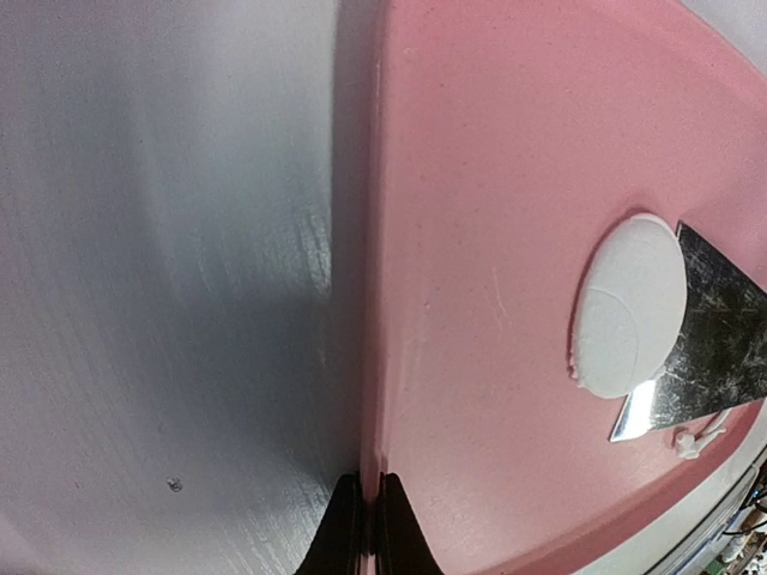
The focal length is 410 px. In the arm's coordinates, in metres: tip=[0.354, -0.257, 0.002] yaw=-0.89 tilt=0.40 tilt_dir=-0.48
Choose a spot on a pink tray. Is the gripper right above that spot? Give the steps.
Pink tray: pixel (536, 120)
Where the gripper would land: (370, 478)
Error right in the image ≈ 0.039 m
Error up in the image ≈ 0.087 m
Image right, in the arm's axes = (cos(yaw), sin(yaw)) = (cos(-0.89), sin(-0.89)) = (0.629, -0.777)
Image up, in the arm's axes = (-sin(yaw), cos(yaw)) = (0.777, 0.629)
Move = error right × image right + error up × image up = 0.039 × (0.629, -0.777) + 0.087 × (0.777, 0.629) = (0.092, 0.024) m
Target = tip + move = (0.354, -0.257) + (0.092, 0.024) = (0.446, -0.233) m
Distance to move = √(0.092² + 0.024²) = 0.095 m
Lined up (within 0.02 m)? 0.095 ≥ 0.02, so no
